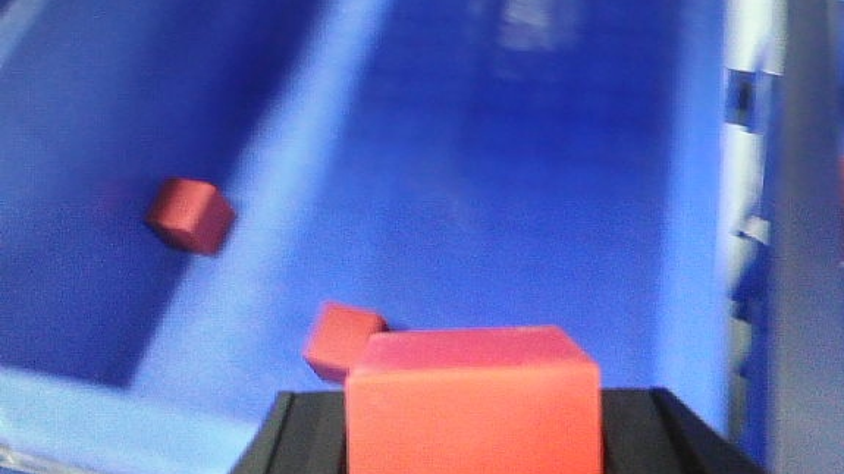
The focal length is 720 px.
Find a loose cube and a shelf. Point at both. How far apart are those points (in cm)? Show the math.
Loose cube: pixel (188, 216), depth ≈ 44.7 cm
Shelf: pixel (810, 209), depth ≈ 41.9 cm
Offset across the image ≈ 36.8 cm
Depth offset = 44.7 − 41.9 = 2.8 cm
Straight-line distance = √(offset across the image² + depth offset²) = √(36.8² + 2.8²) = 36.9 cm
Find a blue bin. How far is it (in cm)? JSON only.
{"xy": [88, 421], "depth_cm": 24.4}
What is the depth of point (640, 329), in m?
0.439
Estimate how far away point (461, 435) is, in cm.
9.4
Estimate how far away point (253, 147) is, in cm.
50.5
